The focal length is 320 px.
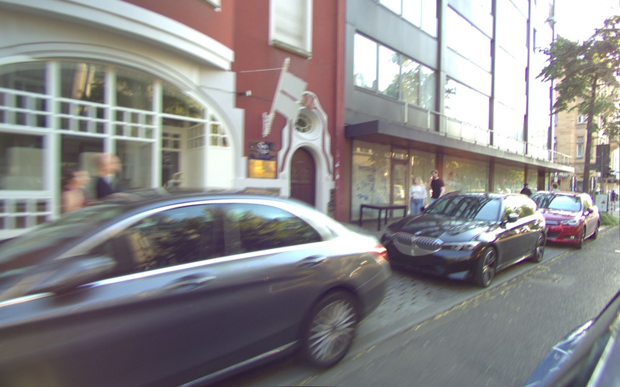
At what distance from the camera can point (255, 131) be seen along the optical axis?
7942 millimetres

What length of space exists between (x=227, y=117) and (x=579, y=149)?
46301 millimetres

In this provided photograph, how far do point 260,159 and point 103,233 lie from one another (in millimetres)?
5163

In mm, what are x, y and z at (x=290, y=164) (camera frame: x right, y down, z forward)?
(-428, -676, 9013)

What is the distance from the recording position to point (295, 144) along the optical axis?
876 cm

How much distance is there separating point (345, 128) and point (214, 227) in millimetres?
7252

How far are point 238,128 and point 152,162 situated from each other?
7.30 feet

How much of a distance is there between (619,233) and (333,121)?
11.5 m

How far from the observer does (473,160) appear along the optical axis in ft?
53.4

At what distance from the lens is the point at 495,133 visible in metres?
17.8

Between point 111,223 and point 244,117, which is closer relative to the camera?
point 111,223

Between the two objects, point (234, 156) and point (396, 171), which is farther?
point (396, 171)

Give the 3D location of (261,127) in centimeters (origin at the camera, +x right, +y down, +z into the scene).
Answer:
(-113, -150, 803)

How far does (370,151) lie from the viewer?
11.1 meters

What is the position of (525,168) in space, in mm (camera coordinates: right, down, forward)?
(14607, -1375, 21335)

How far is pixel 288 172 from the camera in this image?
8594 mm

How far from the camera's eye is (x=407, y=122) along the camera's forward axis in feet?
33.8

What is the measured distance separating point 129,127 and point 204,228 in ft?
12.6

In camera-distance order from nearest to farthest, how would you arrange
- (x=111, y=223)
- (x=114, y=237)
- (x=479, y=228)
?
(x=111, y=223) → (x=114, y=237) → (x=479, y=228)

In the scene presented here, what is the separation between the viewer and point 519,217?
19.8ft

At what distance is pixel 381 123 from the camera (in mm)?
9152

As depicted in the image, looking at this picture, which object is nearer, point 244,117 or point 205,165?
point 205,165

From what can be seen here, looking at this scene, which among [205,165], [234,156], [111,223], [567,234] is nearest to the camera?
[111,223]
